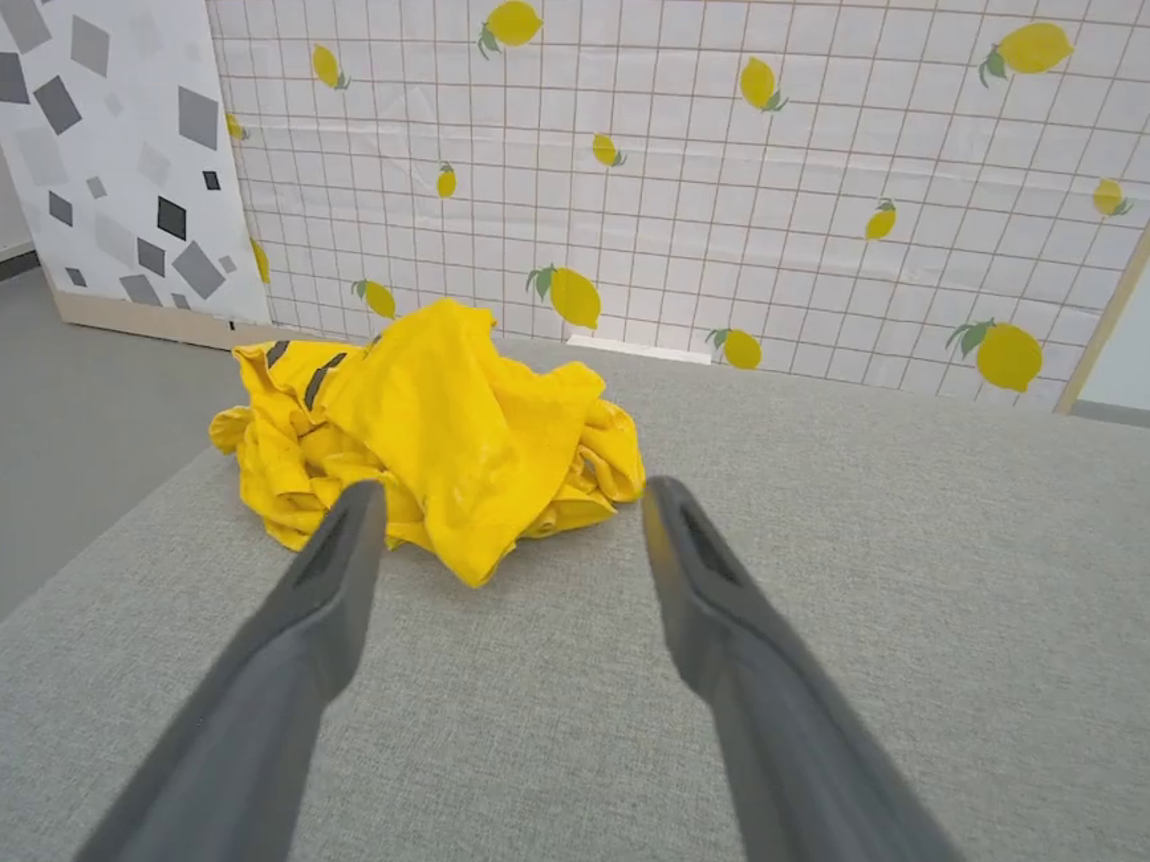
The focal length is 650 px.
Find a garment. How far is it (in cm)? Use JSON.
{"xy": [492, 442], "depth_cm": 27.0}
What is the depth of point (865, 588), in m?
0.28
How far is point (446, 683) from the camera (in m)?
0.25
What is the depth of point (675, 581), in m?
0.09
